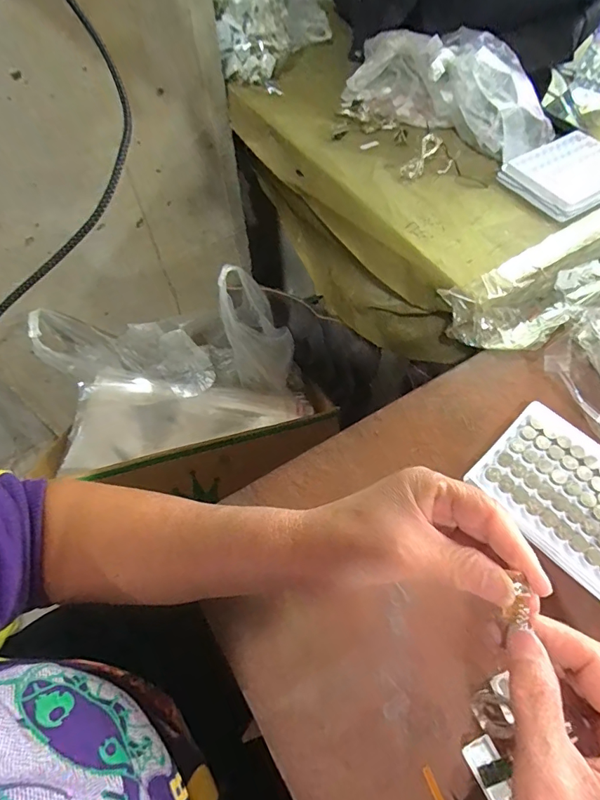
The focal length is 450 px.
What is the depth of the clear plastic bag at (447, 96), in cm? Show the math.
Opposite edges: (354, 71), (554, 136)
Physical size ~ 25.3 cm
Size in the image = sqrt((554 - 354)**2 + (136 - 71)**2) = 210 px
Distance from the camera = focal length * physical size / size in the image = 450 * 25.3 / 210 = 54.2 cm
